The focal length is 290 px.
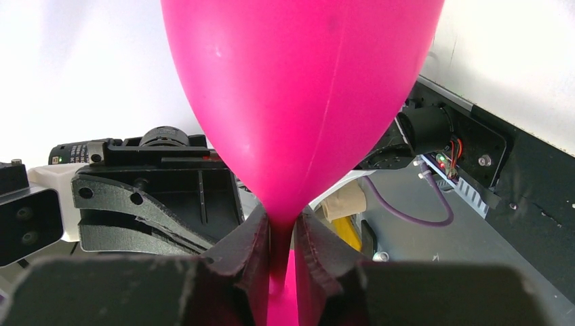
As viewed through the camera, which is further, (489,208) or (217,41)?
(489,208)

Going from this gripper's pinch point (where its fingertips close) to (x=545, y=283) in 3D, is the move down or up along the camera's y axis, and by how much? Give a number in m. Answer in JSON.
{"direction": "down", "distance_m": 0.104}

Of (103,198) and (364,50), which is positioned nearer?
(364,50)

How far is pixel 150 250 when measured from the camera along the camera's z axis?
0.187m

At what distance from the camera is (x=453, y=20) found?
34.4 cm

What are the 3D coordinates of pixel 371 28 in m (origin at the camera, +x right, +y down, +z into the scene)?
(0.022, -0.036, 0.078)

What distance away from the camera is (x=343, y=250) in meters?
0.079

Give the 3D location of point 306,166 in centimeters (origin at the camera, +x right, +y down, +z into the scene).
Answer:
(0.6, 0.0, 9.7)

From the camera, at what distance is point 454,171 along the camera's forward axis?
1.300 feet

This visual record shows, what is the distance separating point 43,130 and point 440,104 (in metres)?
0.746

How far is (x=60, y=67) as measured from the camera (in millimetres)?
541

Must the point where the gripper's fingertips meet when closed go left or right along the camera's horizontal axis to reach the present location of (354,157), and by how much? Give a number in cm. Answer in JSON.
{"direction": "right", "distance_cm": 2.5}

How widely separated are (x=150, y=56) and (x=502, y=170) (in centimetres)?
59.7

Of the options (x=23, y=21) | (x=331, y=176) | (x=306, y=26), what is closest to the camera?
(x=306, y=26)

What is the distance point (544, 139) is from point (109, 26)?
0.648 metres

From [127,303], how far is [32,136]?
30.75 inches

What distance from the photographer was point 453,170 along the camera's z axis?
1.301 feet

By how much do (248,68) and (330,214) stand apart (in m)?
0.738

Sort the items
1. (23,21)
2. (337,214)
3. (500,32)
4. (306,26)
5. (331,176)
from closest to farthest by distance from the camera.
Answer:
(306,26), (331,176), (500,32), (23,21), (337,214)

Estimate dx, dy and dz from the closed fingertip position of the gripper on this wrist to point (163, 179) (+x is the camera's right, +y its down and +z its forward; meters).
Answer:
(-0.084, -0.008, 0.052)

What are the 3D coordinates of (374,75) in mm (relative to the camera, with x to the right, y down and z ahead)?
(25, -26, 85)

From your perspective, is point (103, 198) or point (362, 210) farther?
point (362, 210)

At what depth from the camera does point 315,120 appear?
0.088 metres

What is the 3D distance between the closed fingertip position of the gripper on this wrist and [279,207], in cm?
4.1

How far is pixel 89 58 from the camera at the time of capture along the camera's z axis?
1.775 feet

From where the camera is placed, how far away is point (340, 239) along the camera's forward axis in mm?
90
